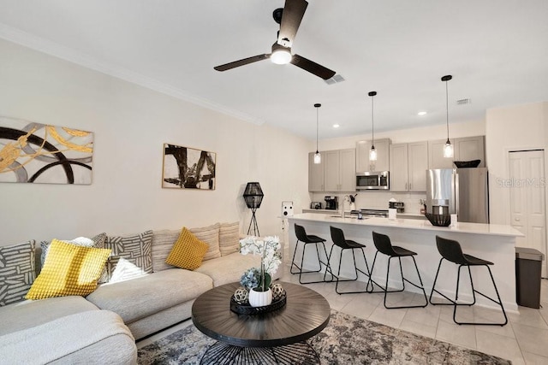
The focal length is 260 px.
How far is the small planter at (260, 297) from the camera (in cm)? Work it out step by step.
Endpoints: (248, 297), (272, 297)
True span ≈ 18.3 cm
Apparent span = 272 - 248 = 24 px
Depth = focal length * true span / apparent span = 260 * 18.3 / 24 = 198.2 cm
